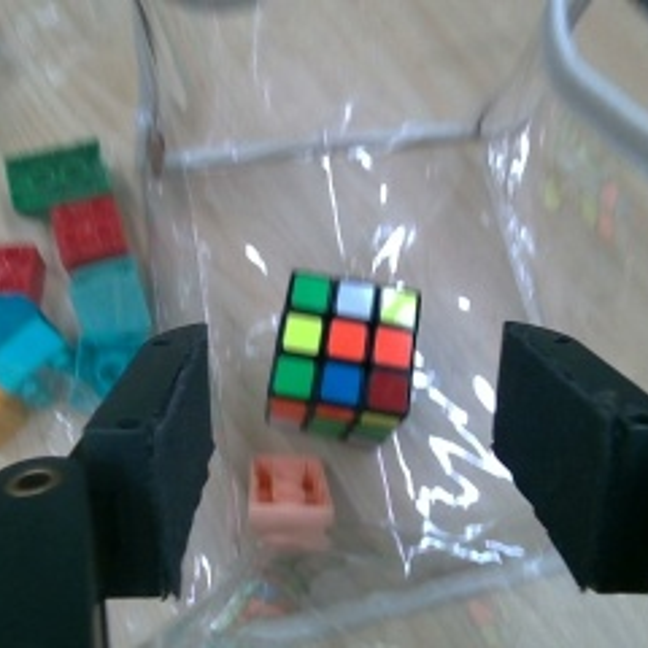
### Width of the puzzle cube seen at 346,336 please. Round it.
Probably around 5 centimeters.

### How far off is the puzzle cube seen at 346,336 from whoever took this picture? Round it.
That's 24 centimeters.

